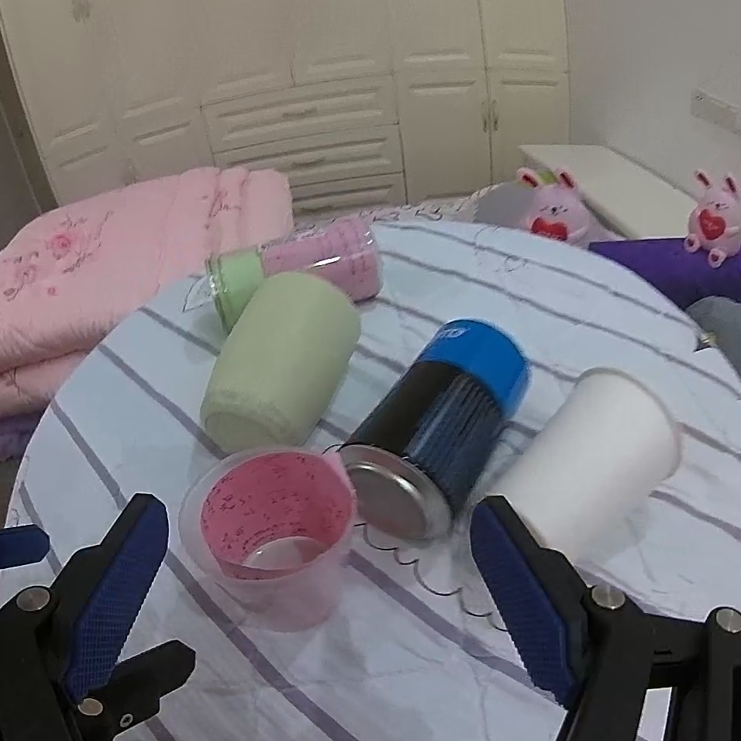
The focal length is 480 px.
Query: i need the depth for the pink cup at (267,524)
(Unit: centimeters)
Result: 22.3 cm
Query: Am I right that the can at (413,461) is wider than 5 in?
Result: no
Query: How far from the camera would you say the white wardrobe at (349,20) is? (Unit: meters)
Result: 1.445 m
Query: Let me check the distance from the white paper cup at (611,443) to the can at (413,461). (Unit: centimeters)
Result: 8.8 cm
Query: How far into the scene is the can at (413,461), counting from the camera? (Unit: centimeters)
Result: 19.0 cm
